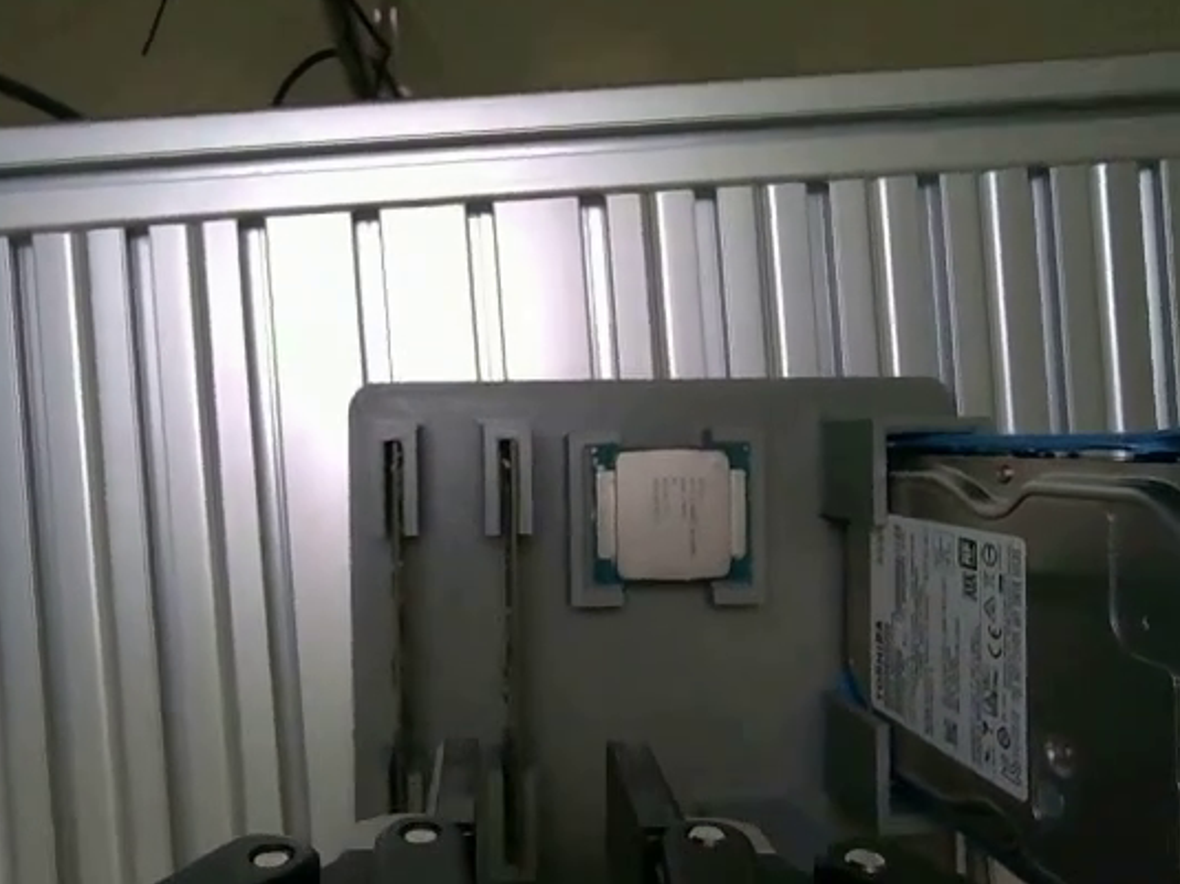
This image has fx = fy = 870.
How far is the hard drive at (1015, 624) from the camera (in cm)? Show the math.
Real size ≈ 10.2 cm
Edge pixels: (1015, 439), (1015, 867)
Size in pixels = 867 - 439 = 428 px
Distance = focal length × real size / size in pixels = 870 × 10.2 / 428 = 20.7 cm
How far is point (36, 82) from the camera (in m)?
1.169
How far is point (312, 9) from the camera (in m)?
1.173
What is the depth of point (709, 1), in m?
1.164
